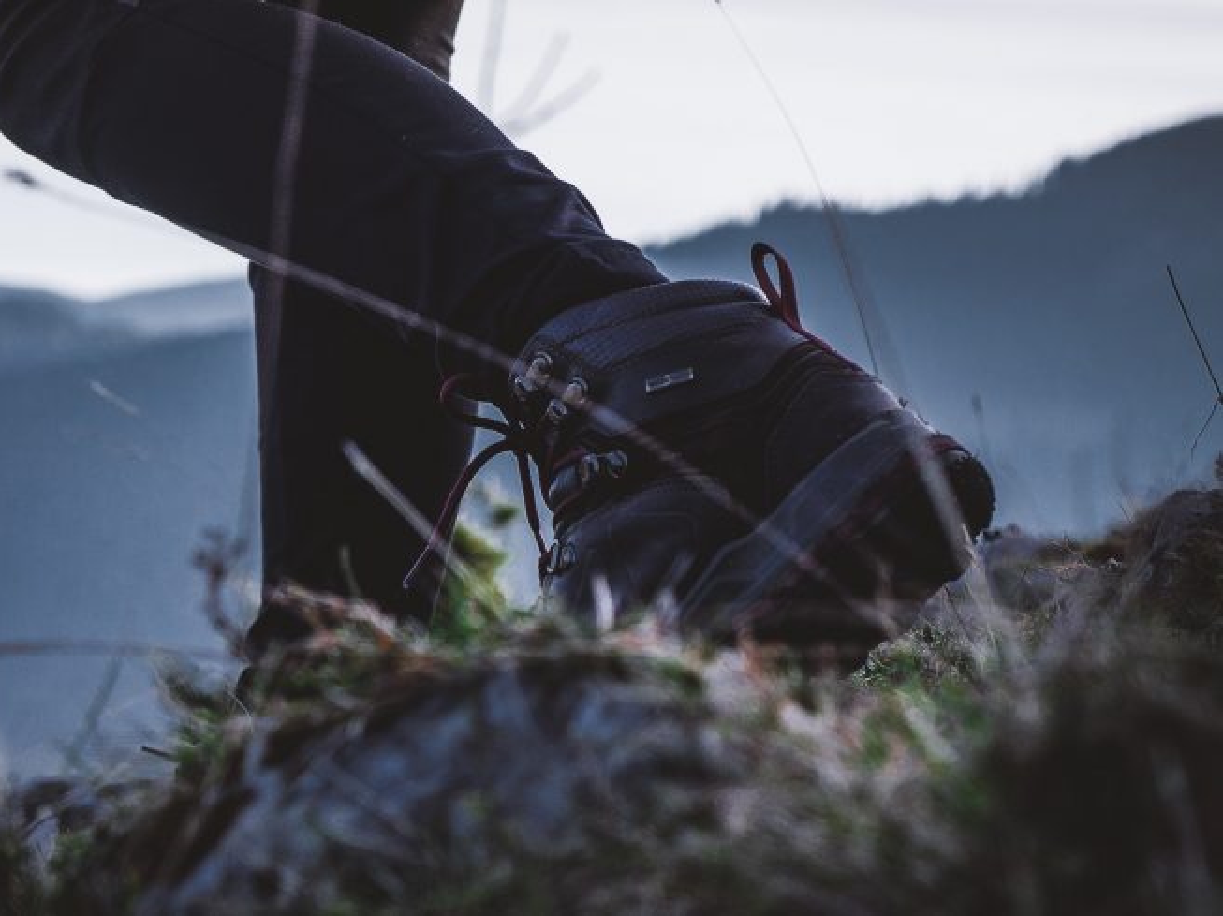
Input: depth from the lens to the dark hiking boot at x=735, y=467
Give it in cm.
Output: Approximately 100.4 centimeters.
